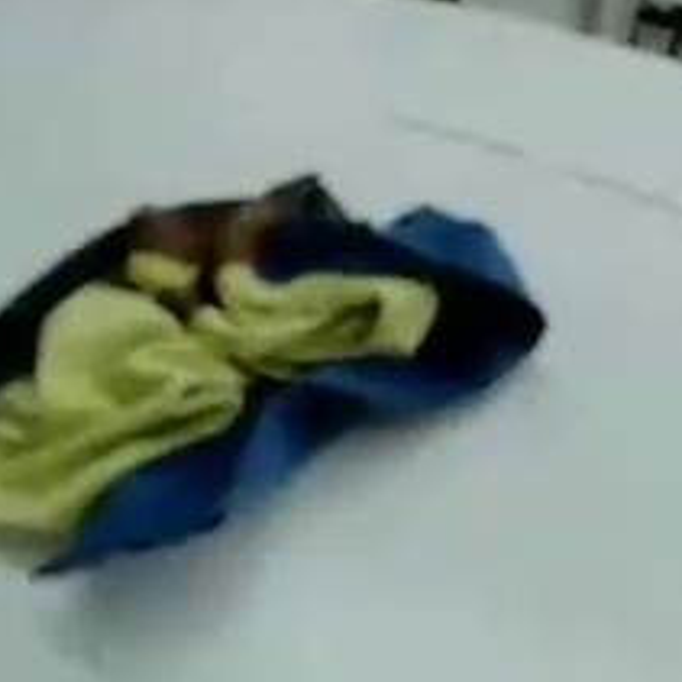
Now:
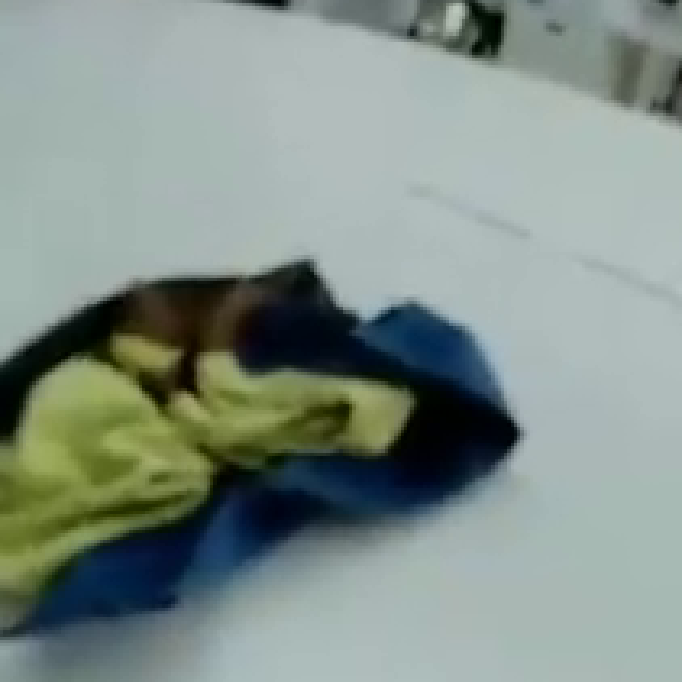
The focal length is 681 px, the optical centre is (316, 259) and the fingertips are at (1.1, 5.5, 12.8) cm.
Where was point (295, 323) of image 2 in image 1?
[312, 232]
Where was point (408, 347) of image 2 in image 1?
[428, 243]
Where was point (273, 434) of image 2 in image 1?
[301, 341]
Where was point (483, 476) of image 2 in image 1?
[511, 371]
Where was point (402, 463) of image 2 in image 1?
[430, 364]
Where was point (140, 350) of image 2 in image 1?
[158, 268]
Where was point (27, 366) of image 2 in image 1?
[38, 301]
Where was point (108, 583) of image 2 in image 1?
[147, 511]
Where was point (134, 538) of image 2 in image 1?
[171, 457]
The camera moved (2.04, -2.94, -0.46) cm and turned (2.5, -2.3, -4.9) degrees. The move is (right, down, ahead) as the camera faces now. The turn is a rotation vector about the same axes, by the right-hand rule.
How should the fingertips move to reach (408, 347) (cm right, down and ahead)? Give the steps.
Match in image 1: (428, 243)
Lens distortion: small
Corrected for the turn = (428, 243) rotated by (-2.5, 2.3, 4.9) degrees = (456, 284)
Disparity in y = 284 - 347 = -63 px
Pixels from centre = 284 - 259 = 25 px
Depth = (focal length · move down - pixels from centre · move ahead) / disparity = (681 · (-2.94) - 25 · (-0.46)) / (-63) = (-2002.14 - (-11.5)) / (-63) = -1990.64 / (-63) = 31.6 cm
Right of the camera = (x - centre x) · depth / focal length = (408 - 316) · 31.6 / 681 = 4.3 cm
Down from the camera = (y - centre y) · depth / focal length = (347 - 259) · 31.6 / 681 = 4.1 cm
Offset = (right, down, depth) - fingertips = (4.3, 4.1, 31.6) - (1.1, 5.5, 12.8) = (3.2, -1.4, 18.8) cm
Would closing now pinch that exact spot? no
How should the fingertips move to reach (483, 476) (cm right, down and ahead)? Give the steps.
Match in image 1: (511, 371)
Lens distortion: too large to triangulate
Depth by eye ≈ 31.1 cm
Right of the camera ≈ 8.0 cm
Down from the camera ≈ 10.5 cm
Offset = (right, down, depth) - fingertips = (8.0, 10.5, 31.1) - (1.1, 5.5, 12.8) = (6.9, 5.0, 18.3) cm
Would closing now pinch that exact spot? no
